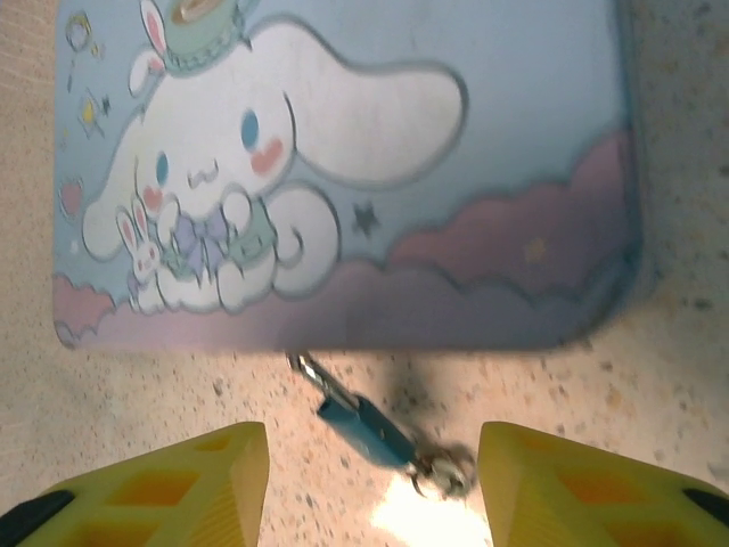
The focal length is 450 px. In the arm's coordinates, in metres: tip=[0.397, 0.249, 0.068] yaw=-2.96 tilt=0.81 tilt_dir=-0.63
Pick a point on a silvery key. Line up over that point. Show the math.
Silvery key: pixel (447, 467)
Where the gripper would land: (479, 402)
Offset right in the picture ≈ -0.011 m
Offset up in the picture ≈ -0.020 m
Picture right, in the arm's axes = (cos(yaw), sin(yaw)) = (cos(-2.96), sin(-2.96)) = (-0.984, -0.181)
Picture up, in the arm's axes = (-sin(yaw), cos(yaw)) = (0.181, -0.984)
Move = offset right × picture right + offset up × picture up = -0.011 × (-0.984, -0.181) + (-0.020) × (0.181, -0.984) = (0.007, 0.022) m
New position = tip + move = (0.397, 0.249) + (0.007, 0.022) = (0.404, 0.271) m
Length of the move = √(0.007² + 0.022²) = 0.023 m
Already lined up (within 0.02 m)? 0.023 ≥ 0.02, so no
